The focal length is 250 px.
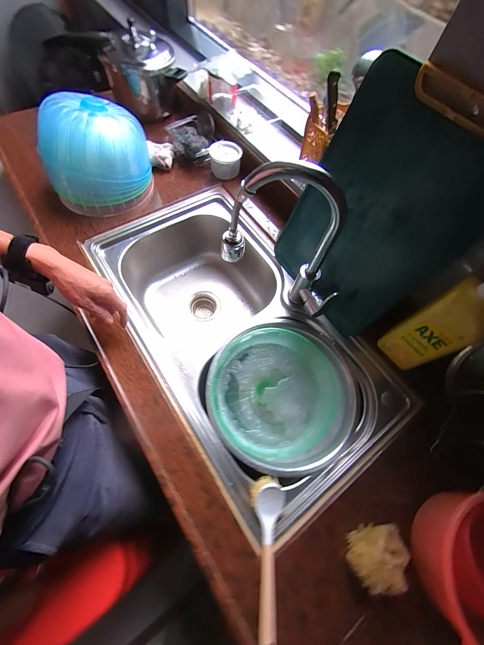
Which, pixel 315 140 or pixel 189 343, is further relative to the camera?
pixel 189 343

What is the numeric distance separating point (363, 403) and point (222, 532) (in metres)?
0.359

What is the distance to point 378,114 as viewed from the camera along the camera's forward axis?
38.9cm

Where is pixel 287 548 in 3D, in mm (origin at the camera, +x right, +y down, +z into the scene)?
(74, 369, 416)

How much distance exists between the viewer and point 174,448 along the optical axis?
0.459 m

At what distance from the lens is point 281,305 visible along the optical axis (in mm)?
618

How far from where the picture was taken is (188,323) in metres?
0.843

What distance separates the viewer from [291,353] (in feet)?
1.984

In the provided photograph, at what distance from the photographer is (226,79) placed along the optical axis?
26.67 inches

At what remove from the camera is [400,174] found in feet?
1.346

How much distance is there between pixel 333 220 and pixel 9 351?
443 mm

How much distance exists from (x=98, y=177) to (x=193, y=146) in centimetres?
28.7

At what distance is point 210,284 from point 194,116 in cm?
52.2

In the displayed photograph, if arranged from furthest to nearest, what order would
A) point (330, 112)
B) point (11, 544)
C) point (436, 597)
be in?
point (330, 112), point (436, 597), point (11, 544)

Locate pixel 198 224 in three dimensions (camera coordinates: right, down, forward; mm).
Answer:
(-130, -294, 761)

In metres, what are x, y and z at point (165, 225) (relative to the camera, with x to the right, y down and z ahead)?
(-0.216, -0.274, 0.722)

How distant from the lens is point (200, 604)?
3.078ft

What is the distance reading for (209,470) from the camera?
0.452 metres

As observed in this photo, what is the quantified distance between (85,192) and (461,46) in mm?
710

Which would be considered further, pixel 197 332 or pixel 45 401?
pixel 197 332

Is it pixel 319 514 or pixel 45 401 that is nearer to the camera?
pixel 45 401

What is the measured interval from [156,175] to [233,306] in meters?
0.447

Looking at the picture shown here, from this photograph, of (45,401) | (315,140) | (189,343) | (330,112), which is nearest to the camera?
(45,401)
